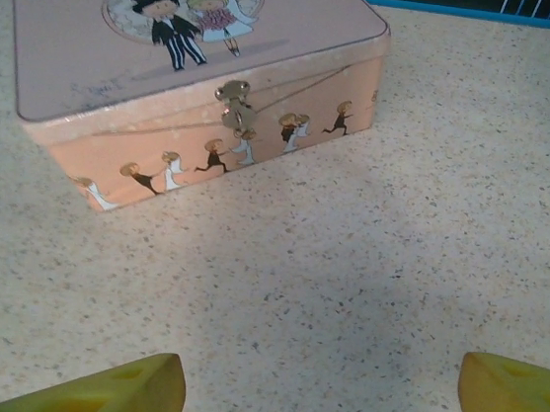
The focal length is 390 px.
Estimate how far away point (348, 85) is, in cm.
28.5
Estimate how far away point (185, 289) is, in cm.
25.1
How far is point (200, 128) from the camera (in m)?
0.260
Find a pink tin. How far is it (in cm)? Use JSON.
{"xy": [154, 92], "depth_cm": 22.8}
